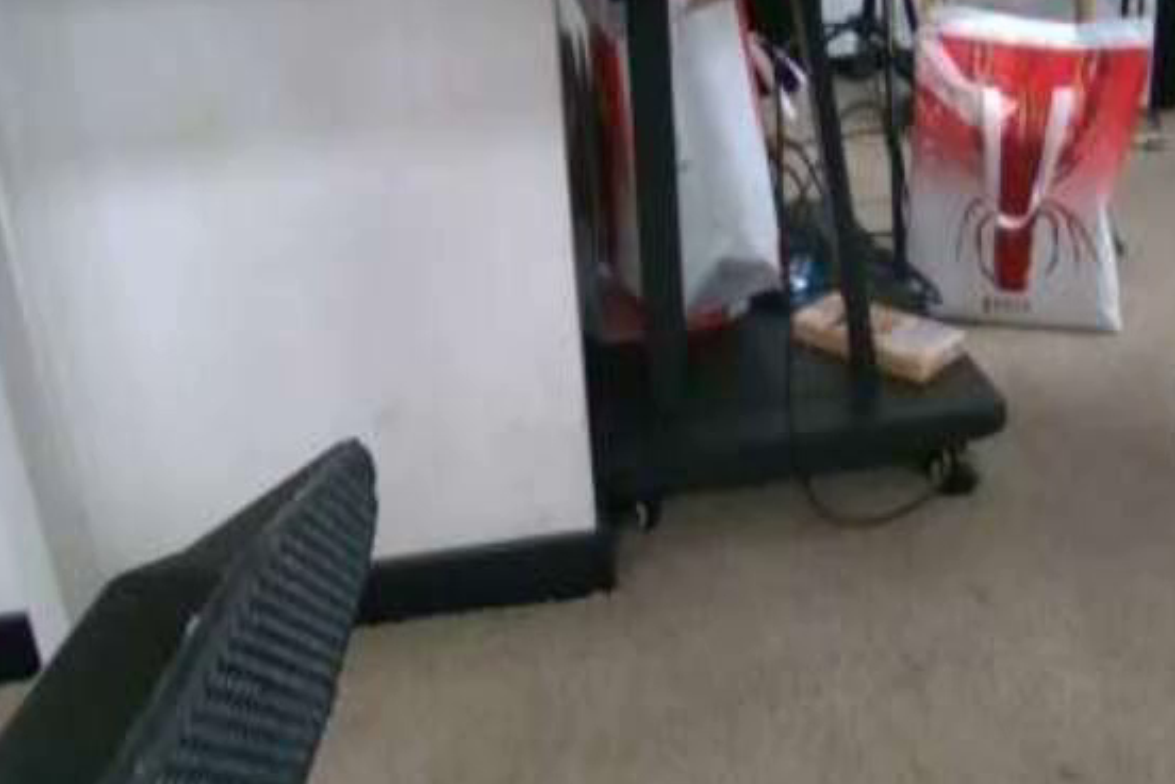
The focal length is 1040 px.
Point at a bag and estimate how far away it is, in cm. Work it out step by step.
Location: (1024, 105)
Edge pixels: (913, 161), (1119, 176)
Apparent size = √((1119 - 913)² + (176 - 161)²) = 207 px
Actual size ≈ 26.1 cm
Depth = focal length · actual size / apparent size = 1040 · 26.1 / 207 = 131.1 cm
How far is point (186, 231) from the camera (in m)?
0.842
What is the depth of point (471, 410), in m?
0.920
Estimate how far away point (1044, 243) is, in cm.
137.0
